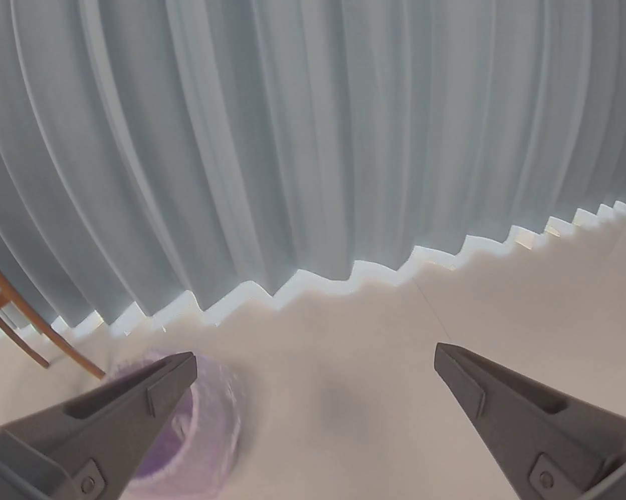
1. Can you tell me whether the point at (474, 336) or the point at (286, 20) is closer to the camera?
point at (286, 20)
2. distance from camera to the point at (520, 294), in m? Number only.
0.617
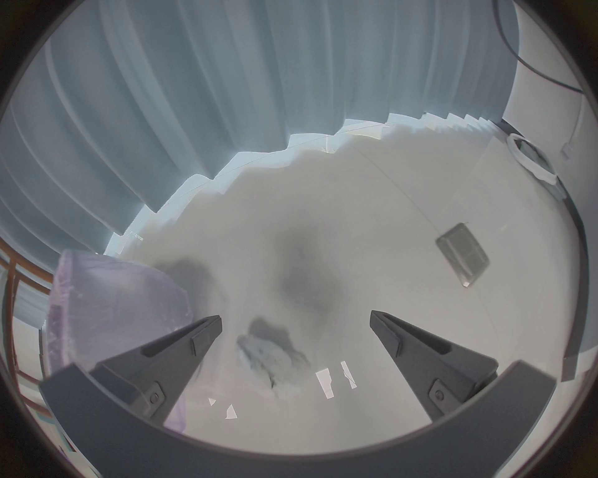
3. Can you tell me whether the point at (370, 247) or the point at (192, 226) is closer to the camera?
point at (370, 247)
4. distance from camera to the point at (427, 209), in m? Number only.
0.282
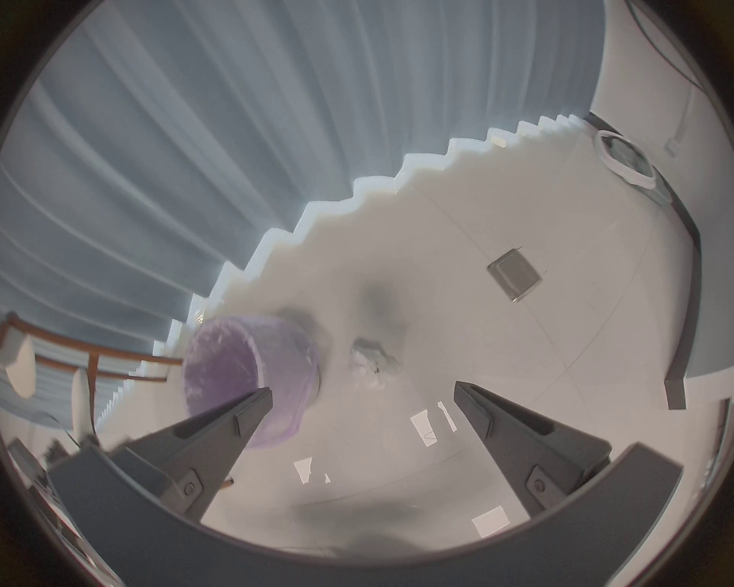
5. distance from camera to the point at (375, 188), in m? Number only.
0.606
